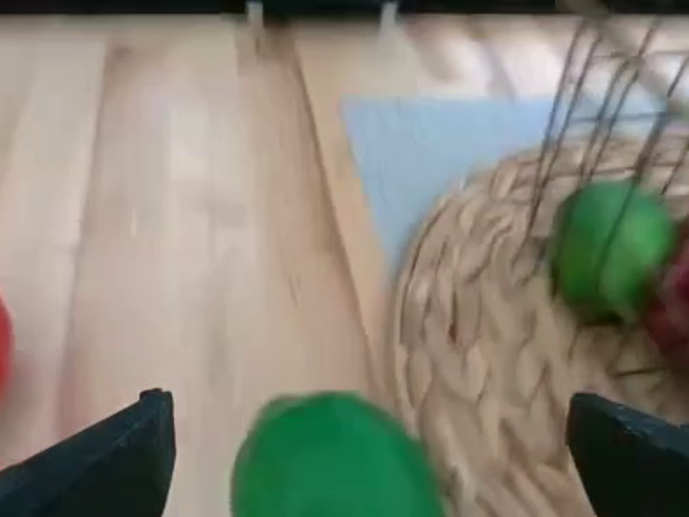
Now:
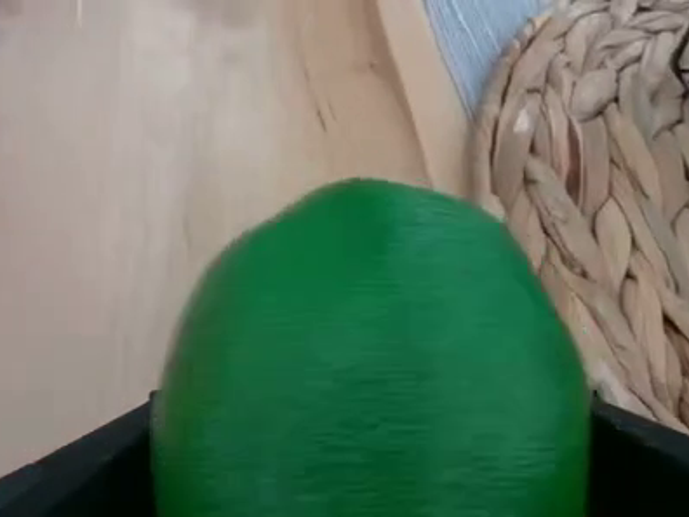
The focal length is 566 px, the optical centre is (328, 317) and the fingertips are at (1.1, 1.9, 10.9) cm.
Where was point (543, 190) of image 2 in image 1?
[433, 339]
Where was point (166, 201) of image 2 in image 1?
[199, 359]
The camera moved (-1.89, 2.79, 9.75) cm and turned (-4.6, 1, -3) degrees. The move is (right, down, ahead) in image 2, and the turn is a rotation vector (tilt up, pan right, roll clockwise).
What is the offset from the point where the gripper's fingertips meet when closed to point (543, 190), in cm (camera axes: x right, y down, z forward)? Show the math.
Same point in image 1: (433, 339)
Lens distortion: small
Without the rotation = (433, 339) rotated by (4.6, -1, 3) degrees = (423, 299)
Disparity in x = 423 - 543 = -120 px
Pixels from centre = 423 - 328 = 95 px
Depth = (focal length · move right - pixels from centre · move ahead) / disparity = (566 · (-1.89) - 95 · 9.75) / (-120) = (-1069.74 - 926.25) / (-120) = -1995.99 / (-120) = 16.6 cm
Right of the camera = (x - centre x) · depth / focal length = (543 - 328) · 16.6 / 566 = 6.3 cm
Down from the camera = (y - centre y) · depth / focal length = (190 - 317) · 16.6 / 566 = -3.7 cm
Offset = (right, down, depth) - fingertips = (6.3, -3.7, 16.6) - (1.1, 1.9, 10.9) = (5.2, -5.6, 5.7) cm
Between the fingers? no
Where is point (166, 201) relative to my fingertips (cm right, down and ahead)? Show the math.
Same point in image 1: (199, 359)
Lens distortion: small
Without the rotation = (199, 359) rotated by (4.6, -1, 3) degrees = (188, 307)
Disparity in y = 307 - 201 = 106 px
Pixels from centre = 307 - 317 = -10 px
Depth = (focal length · move down - pixels from centre · move ahead) / disparity = (566 · 2.79 - (-10) · 9.75) / 106 = (1579.14 - (-97.5)) / 106 = 1676.64 / 106 = 15.8 cm
Right of the camera = (x - centre x) · depth / focal length = (166 - 328) · 15.8 / 566 = -4.5 cm
Down from the camera = (y - centre y) · depth / focal length = (201 - 317) · 15.8 / 566 = -3.2 cm
Offset = (right, down, depth) - fingertips = (-4.5, -3.2, 15.8) - (1.1, 1.9, 10.9) = (-5.6, -5.1, 4.9) cm
Between the fingers? no
